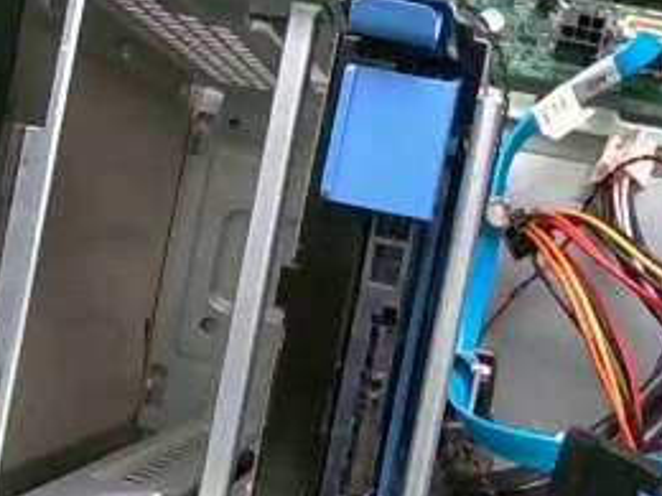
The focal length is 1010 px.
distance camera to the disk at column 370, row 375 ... 8 inches
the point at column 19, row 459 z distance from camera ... 10 inches
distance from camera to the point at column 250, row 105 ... 14 inches
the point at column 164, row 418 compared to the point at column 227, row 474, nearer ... The point at column 227, row 474
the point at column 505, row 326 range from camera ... 13 inches
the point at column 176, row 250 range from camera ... 14 inches
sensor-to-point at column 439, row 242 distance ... 8 inches
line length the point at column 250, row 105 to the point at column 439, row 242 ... 7 inches
